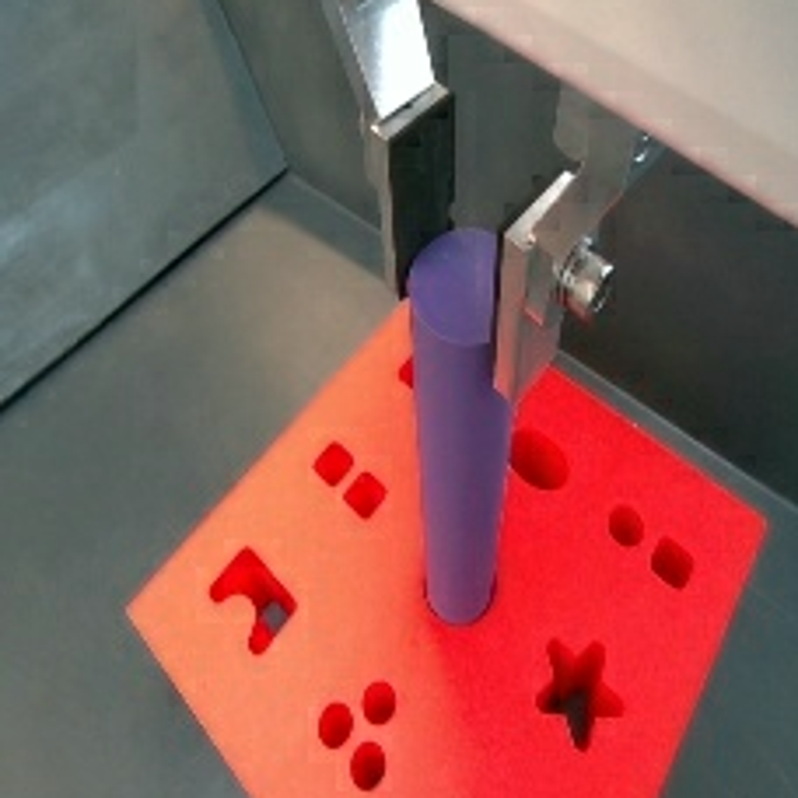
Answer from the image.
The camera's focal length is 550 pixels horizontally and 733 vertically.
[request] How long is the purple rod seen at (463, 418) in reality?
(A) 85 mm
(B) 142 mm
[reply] B
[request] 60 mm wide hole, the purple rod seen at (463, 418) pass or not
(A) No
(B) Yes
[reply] B
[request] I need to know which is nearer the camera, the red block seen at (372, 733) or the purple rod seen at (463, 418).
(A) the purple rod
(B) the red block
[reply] A
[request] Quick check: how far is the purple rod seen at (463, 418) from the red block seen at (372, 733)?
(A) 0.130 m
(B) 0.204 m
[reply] A
